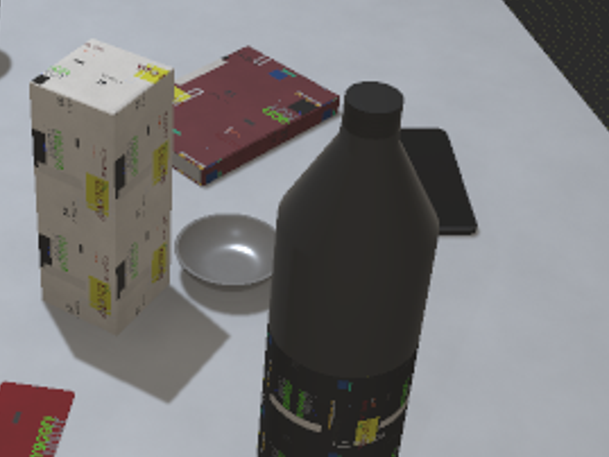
Question: Estimate depth: the box at (103, 182). Round it.
Answer: 34 inches

Question: Distance of the card at (21, 433) from the lens? Round it.
Answer: 34 inches

Question: camera to the book at (241, 111) distance pls
Round it.
Answer: 46 inches

Question: Which is farther away in this picture, the spot at pixel (266, 277) or the spot at pixel (266, 107)?
Answer: the spot at pixel (266, 107)

